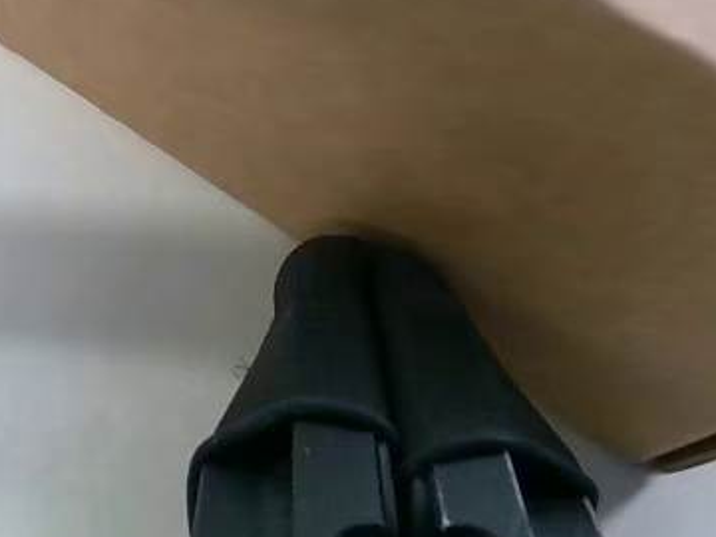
the point at (524, 430) z distance from camera	2.4 inches
the point at (142, 176)/the point at (281, 64) farther from lens	The point at (142, 176)
the point at (695, 243) observed depth	2.6 inches
estimated depth of the point at (70, 259)	3.8 inches
depth of the point at (273, 4)	2.7 inches
the point at (414, 172) depth (from camera)	3.0 inches
